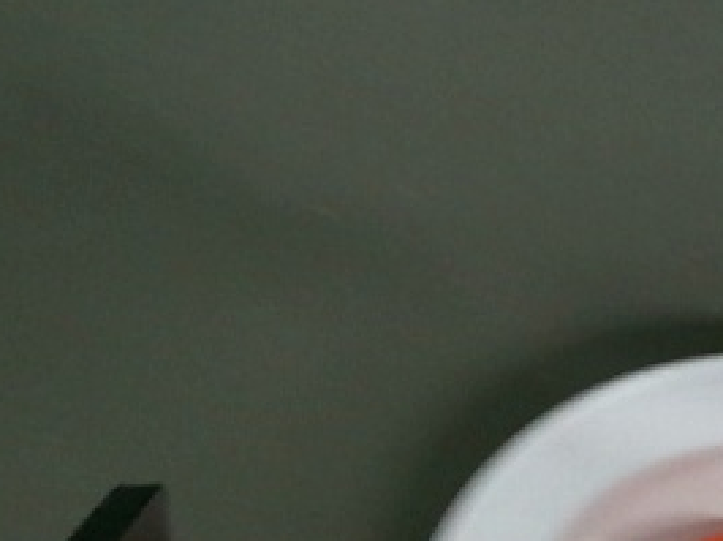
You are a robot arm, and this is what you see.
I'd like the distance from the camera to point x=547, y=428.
approx. 31.7cm
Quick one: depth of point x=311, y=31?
approx. 32.7cm
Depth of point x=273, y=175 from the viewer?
approx. 34.7cm
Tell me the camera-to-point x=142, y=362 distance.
approx. 38.3cm
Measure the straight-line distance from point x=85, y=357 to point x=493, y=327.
approx. 14.3cm
